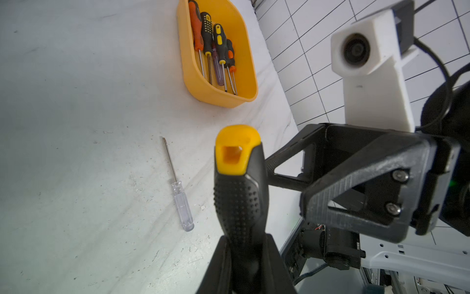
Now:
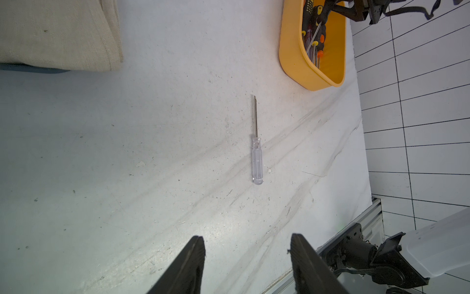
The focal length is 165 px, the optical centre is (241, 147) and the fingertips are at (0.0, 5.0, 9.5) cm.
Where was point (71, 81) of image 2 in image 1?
out of view
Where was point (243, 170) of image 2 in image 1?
[169, 222]
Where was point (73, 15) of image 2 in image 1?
out of view
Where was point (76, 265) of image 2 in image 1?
out of view
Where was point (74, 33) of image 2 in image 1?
out of view
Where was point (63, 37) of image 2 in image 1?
out of view
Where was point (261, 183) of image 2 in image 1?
[193, 227]
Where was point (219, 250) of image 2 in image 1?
out of view
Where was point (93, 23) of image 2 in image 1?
out of view
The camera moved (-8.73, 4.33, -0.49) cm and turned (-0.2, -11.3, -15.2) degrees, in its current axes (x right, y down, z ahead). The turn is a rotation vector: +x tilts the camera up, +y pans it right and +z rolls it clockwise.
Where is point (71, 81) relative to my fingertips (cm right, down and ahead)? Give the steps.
In image 1: out of view, so can't triangulate
Estimated depth ≈ 16.2 cm
Right of the camera ≈ -16.7 cm
Down from the camera ≈ -6.1 cm
From the fingertips = (right, down, depth) − fingertips = (-16.7, -6.1, 16.2) − (0.0, 5.0, 9.5) = (-16.7, -11.1, 6.7) cm
Between the fingers? no
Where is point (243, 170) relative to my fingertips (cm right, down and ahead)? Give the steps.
In image 1: (169, 222)
Lens distortion: small
Without the rotation = (169, 222) rotated by (0.2, 11.3, 15.2) degrees = (189, 200)
Disparity in x = 189 − 243 = -54 px
Pixels from centre = 189 − 241 = -52 px
Depth = (focal length × move right − pixels from centre × move ahead) ÷ disparity = (165 × (-8.73) − (-52) × (-0.49)) ÷ (-54) = (-1440.45 − 25.48) ÷ (-54) = -1465.93 ÷ (-54) = 27.1 cm
Right of the camera ≈ 0.4 cm
Down from the camera ≈ 3.6 cm
From the fingertips = (right, down, depth) − fingertips = (0.4, 3.6, 27.1) − (0.0, 5.0, 9.5) = (0.4, -1.4, 17.6) cm
Between the fingers? no
